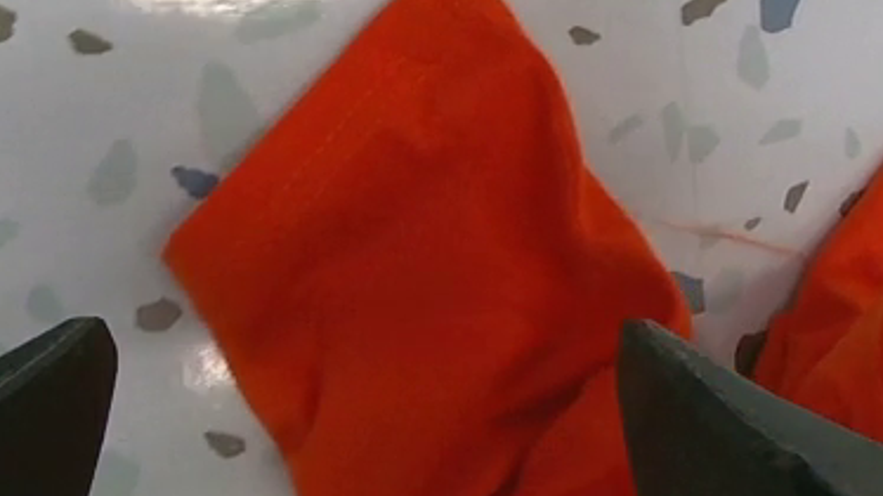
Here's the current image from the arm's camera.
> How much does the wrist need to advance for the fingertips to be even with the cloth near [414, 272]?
4.5 centimeters
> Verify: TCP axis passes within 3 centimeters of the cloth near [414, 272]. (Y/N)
N
